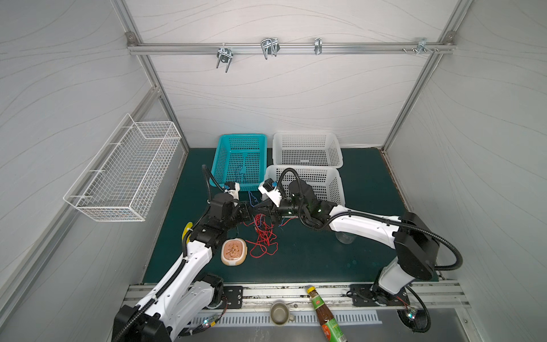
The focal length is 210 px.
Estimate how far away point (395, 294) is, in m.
0.625
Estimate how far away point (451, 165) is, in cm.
81.0
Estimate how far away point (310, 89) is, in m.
0.970
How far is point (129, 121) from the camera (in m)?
0.771
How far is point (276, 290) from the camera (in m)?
0.778
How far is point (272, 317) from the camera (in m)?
0.703
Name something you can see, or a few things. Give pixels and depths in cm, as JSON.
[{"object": "metal u-bolt hook", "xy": [225, 54], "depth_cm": 83.4}, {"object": "metal cross rail", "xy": [132, 48], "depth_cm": 78.9}, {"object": "small metal clip", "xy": [318, 47], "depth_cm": 80.2}, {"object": "blue cable in basket", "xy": [246, 170], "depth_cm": 113.4}, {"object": "metal cup", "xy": [280, 315], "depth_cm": 71.2}, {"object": "white basket", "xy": [319, 149], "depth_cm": 123.3}]
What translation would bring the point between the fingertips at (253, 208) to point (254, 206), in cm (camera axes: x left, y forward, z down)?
-0.4, -1.0, -0.8
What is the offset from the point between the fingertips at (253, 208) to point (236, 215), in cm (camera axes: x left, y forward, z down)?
4.9, -4.9, 1.6
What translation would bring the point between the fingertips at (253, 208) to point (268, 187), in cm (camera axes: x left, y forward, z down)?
-5.8, -8.5, -8.2
